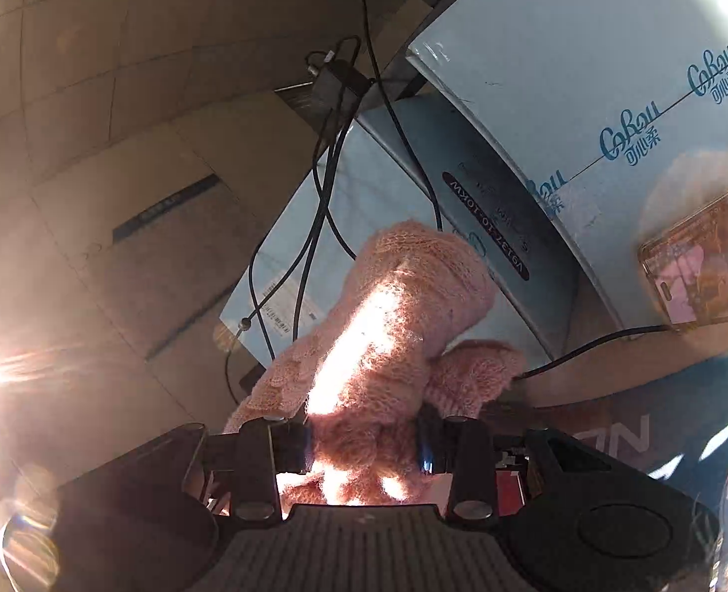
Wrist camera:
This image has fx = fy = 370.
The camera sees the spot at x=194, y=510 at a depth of 52 mm.
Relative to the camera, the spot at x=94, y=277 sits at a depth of 1644 mm.
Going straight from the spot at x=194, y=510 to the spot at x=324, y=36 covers 3629 mm.
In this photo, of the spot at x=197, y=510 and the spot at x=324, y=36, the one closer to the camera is the spot at x=197, y=510.
